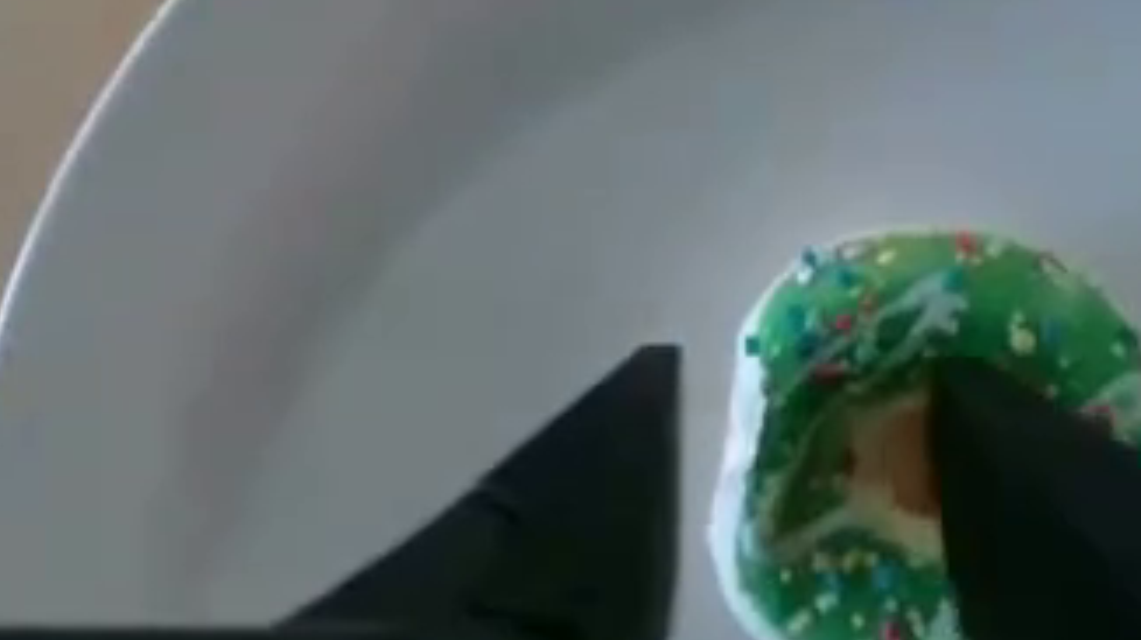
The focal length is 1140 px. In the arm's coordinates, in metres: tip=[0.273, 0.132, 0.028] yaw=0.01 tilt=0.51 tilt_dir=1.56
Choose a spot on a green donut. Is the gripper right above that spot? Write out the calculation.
Green donut: at (894, 302)
Going straight down, the gripper lands at: (828, 411)
Error right in the picture ≈ 0.006 m
Error up in the picture ≈ 0.010 m
Picture right, in the arm's axes = (cos(yaw), sin(yaw)) = (cos(0.01), sin(0.01)) = (1.000, 0.010)
Picture up, in the arm's axes = (-sin(yaw), cos(yaw)) = (-0.010, 1.000)
Move = error right · picture right + error up · picture up = 0.006 · (1.000, 0.010) + 0.010 · (-0.010, 1.000) = (0.006, 0.010) m
Goal = tip + move = (0.273, 0.132) + (0.006, 0.010) = (0.279, 0.142) m
Length of the move = √(0.006² + 0.010²) = 0.012 m
Lined up (within 0.02 m)? 0.012 < 0.02, so yes
